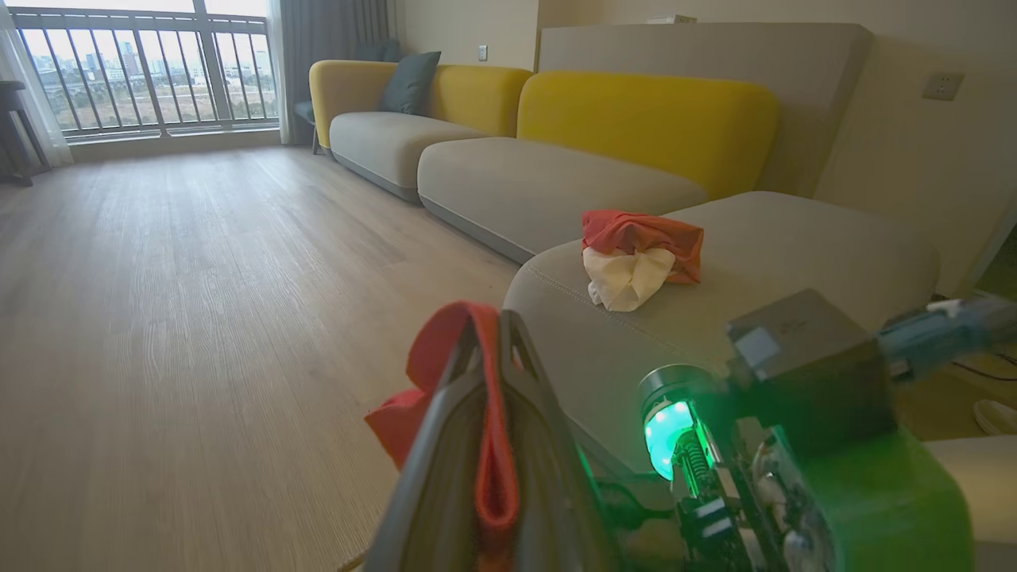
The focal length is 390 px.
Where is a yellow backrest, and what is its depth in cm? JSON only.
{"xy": [686, 125], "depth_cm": 140.5}
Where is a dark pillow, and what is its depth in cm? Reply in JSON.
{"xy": [404, 98], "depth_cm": 252.9}
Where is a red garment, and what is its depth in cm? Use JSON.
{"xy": [623, 231], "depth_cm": 57.5}
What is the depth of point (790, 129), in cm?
145.4
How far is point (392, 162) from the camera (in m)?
1.964
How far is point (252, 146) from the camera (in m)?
3.095
